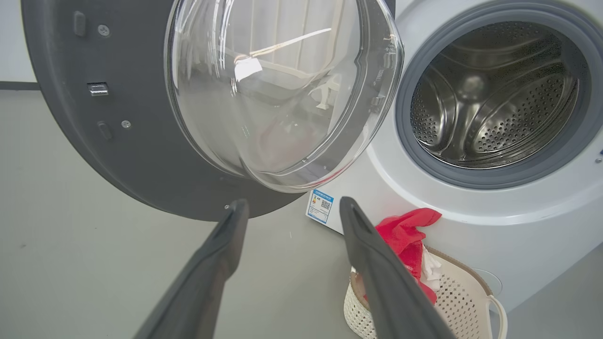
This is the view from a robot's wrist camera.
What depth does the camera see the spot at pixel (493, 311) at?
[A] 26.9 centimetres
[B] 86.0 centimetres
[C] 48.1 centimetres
C
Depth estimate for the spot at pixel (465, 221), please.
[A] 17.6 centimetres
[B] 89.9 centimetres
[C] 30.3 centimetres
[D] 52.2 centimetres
D
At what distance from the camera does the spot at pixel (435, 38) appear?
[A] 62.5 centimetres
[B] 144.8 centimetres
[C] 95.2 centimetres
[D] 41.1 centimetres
D
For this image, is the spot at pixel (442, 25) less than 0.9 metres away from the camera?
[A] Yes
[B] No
A
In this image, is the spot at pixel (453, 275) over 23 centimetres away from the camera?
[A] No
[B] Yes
B
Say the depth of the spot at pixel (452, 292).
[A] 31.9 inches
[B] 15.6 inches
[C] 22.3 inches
C
